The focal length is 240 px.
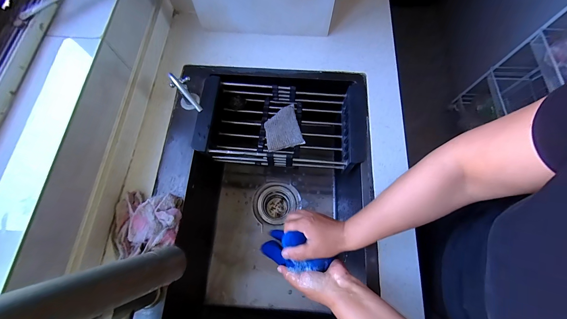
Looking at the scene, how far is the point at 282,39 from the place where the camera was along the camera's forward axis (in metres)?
0.63

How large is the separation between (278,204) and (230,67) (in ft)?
1.35

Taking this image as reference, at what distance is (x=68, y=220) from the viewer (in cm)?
45.5

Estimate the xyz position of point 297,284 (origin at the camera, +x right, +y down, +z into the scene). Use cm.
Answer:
(2.3, 20.6, 39.5)

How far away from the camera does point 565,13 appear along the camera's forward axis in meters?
0.84

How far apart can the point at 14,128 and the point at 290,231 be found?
0.48 meters

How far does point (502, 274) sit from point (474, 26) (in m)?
1.81

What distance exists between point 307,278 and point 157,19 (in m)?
0.68

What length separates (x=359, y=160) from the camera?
517 millimetres

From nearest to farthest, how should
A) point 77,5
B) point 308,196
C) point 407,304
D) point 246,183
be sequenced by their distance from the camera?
point 407,304, point 77,5, point 308,196, point 246,183

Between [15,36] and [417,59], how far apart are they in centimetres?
195.1

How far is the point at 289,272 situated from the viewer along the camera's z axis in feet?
1.35

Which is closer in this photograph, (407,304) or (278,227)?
(407,304)

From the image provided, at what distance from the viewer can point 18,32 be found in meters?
0.41

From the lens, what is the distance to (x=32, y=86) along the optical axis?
41.1cm

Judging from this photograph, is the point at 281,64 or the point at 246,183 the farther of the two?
the point at 246,183

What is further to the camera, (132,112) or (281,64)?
(281,64)

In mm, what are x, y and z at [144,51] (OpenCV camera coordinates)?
(-320, -249, 553)

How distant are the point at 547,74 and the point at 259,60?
109.8 cm

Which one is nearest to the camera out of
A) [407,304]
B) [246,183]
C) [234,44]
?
[407,304]

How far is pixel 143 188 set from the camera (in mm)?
489

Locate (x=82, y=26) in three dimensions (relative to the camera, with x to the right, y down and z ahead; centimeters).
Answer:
(-37.5, -24.9, 44.8)

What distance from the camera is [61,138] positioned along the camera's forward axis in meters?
0.39
